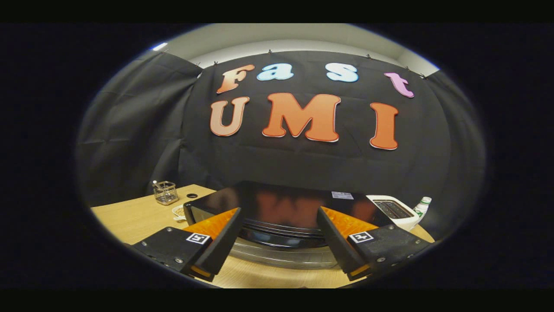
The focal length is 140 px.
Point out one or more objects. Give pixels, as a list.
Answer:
- white toaster [396,210]
- bottle [422,207]
- glossy black box-shaped toaster oven [281,208]
- wire basket [165,193]
- pale wooden table [130,216]

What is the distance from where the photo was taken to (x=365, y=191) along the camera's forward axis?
677 mm
